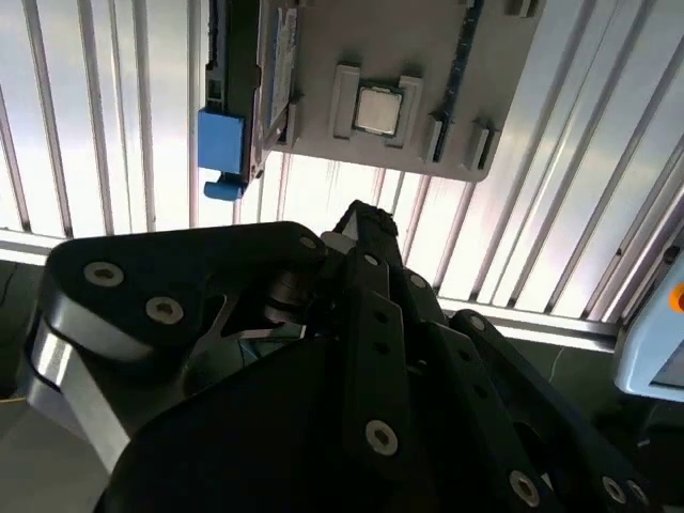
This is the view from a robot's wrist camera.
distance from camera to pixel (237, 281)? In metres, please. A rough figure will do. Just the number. 0.10
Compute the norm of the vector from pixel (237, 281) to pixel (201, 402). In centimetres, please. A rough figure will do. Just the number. 4
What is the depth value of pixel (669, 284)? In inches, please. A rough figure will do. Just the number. 15
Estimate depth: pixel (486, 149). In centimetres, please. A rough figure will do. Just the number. 32
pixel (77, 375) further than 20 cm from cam no
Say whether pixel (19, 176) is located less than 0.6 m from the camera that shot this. yes
